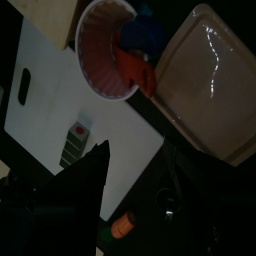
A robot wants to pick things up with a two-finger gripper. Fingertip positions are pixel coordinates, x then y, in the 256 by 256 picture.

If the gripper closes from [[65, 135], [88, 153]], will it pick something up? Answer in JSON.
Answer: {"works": true}

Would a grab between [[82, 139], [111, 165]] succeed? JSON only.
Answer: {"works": false, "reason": "finger_hits_object"}

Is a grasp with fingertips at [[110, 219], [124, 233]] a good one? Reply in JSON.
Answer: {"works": true}

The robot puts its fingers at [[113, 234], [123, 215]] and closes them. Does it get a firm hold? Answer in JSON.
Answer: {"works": false, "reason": "finger_hits_object"}

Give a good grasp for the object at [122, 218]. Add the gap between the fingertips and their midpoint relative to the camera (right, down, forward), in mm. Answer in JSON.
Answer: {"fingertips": [[113, 209], [133, 233]], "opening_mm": 76, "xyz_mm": [-14, 186, 416]}

